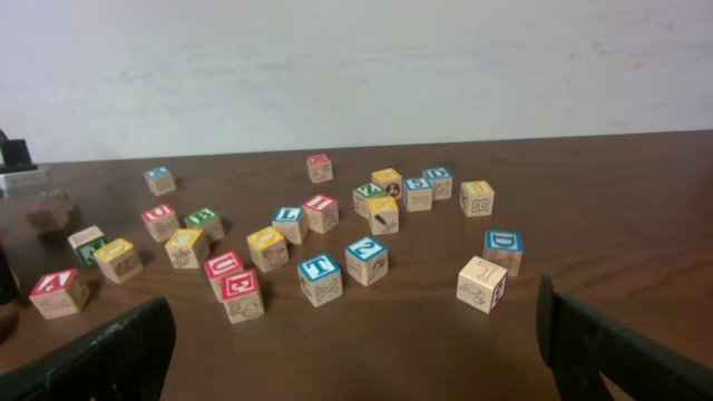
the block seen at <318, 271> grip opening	36 mm
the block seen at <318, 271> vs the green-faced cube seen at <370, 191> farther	The green-faced cube
